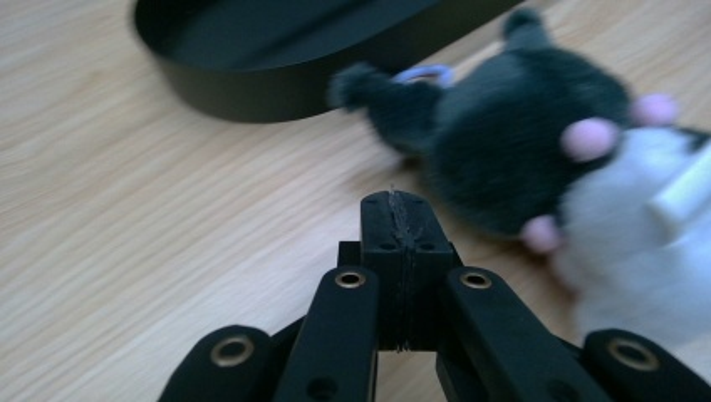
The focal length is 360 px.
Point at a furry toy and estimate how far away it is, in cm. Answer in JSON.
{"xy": [535, 158], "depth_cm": 9.9}
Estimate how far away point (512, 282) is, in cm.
12.2
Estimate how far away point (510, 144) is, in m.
0.101
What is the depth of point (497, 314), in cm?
6.2
